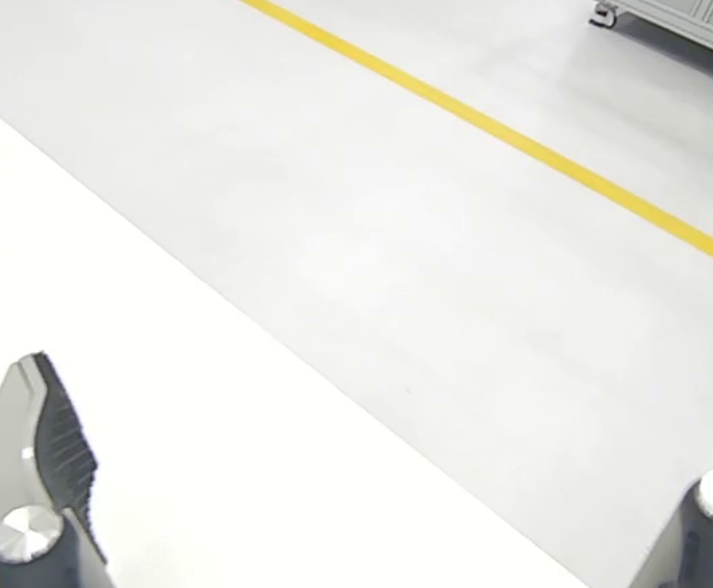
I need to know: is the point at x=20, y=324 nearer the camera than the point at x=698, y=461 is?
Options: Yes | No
Yes
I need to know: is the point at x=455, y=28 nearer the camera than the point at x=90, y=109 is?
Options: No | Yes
No
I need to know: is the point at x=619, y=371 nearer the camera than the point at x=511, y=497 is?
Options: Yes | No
No
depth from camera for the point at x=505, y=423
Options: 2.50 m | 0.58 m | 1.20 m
1.20 m
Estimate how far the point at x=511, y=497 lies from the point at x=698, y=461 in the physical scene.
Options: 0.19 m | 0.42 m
0.42 m
